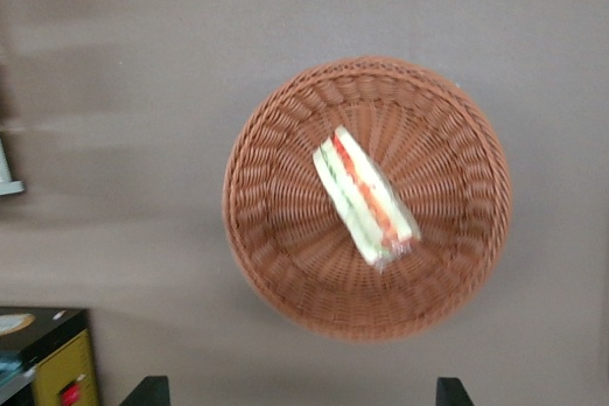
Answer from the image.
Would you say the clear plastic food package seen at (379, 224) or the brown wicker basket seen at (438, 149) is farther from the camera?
the brown wicker basket

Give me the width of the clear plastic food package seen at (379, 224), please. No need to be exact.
5 cm

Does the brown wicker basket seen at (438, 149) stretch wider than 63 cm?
no

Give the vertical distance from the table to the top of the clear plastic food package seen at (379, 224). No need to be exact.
12 cm

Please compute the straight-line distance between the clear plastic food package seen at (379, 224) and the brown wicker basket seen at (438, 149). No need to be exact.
13 cm

